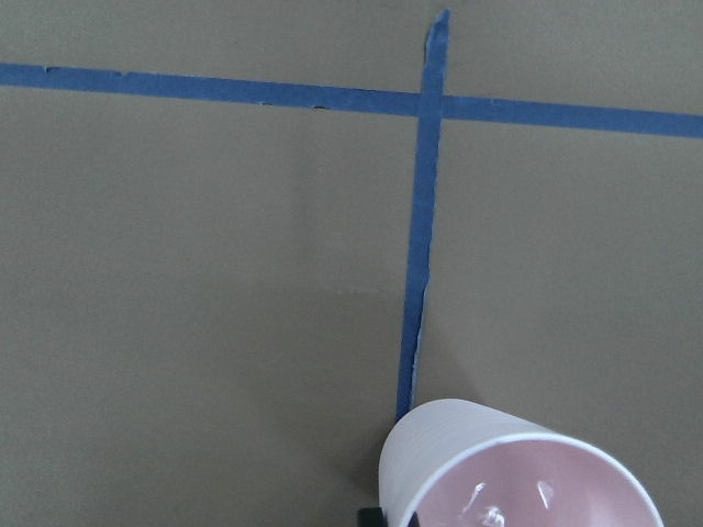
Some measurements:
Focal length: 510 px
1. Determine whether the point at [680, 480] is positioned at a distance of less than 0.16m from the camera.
no
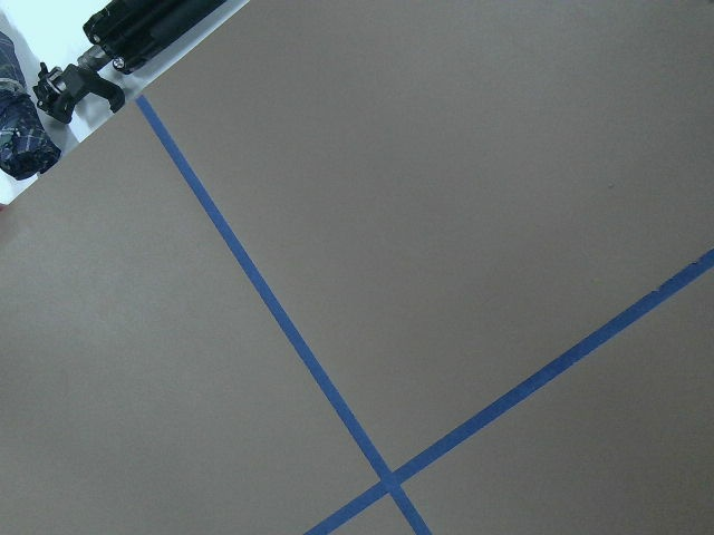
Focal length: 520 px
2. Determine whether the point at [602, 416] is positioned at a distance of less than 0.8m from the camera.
yes
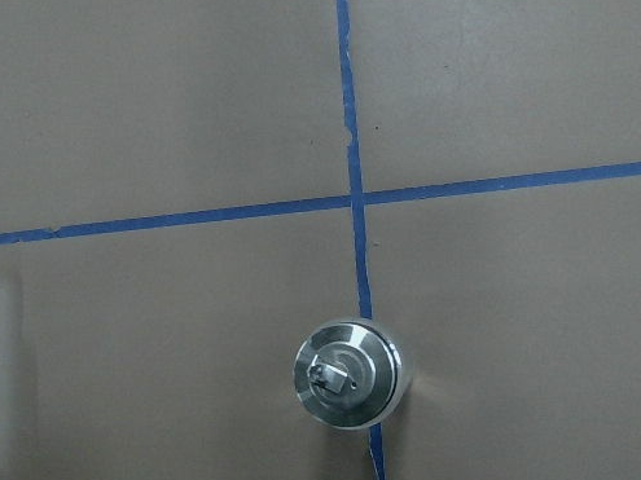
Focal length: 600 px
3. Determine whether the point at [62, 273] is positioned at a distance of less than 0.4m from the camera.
no
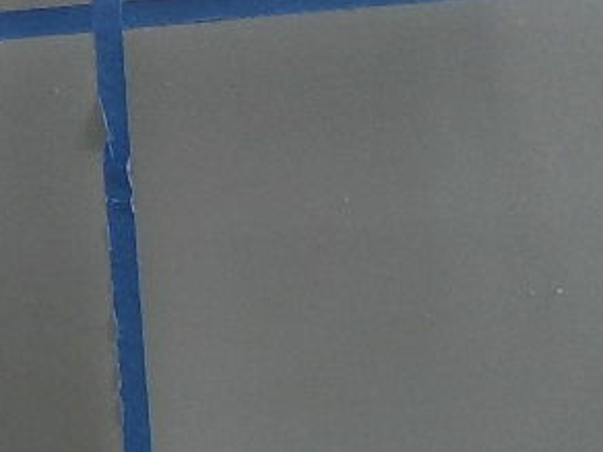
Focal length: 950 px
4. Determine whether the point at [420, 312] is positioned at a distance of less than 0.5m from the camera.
yes
